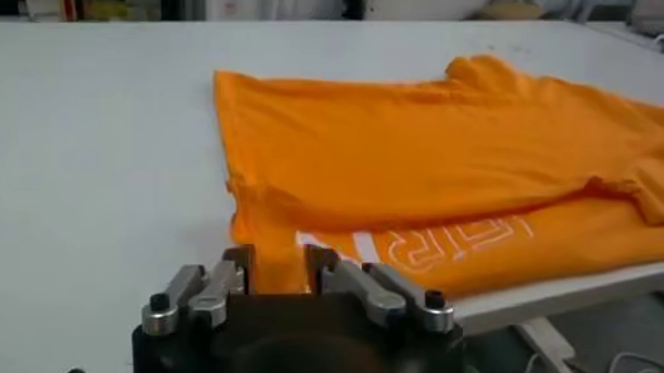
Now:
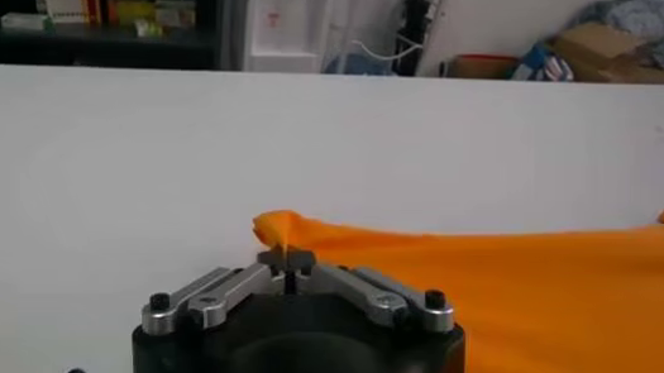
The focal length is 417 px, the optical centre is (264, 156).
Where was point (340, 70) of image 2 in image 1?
hidden
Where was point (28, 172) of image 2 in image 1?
[70, 68]
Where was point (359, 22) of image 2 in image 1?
[307, 8]
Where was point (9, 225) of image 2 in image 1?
[68, 86]
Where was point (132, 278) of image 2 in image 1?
[139, 100]
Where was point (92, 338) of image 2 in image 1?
[123, 116]
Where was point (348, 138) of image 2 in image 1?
[264, 50]
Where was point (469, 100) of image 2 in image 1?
[351, 31]
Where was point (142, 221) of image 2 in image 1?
[140, 83]
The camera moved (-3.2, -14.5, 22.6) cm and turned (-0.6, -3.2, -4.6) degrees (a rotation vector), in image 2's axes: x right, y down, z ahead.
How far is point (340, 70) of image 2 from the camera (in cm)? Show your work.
In image 1: hidden, so can't triangulate
Depth by eye ≈ 169.0 cm
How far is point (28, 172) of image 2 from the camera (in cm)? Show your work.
In image 1: (70, 68)
Lens distortion: small
Without the rotation = (70, 68) rotated by (0.6, 3.2, 4.6) degrees = (105, 51)
Shift in y = 51 − 172 = -121 px
Pixels from centre = 51 − 156 = -105 px
Depth = (focal length × move down − pixels from centre × move ahead) / shift = (417 × (-14.5) − (-105) × 22.6) / (-121) = (-6046.5 − (-2373)) / (-121) = -3673.5 / (-121) = 30.4 cm
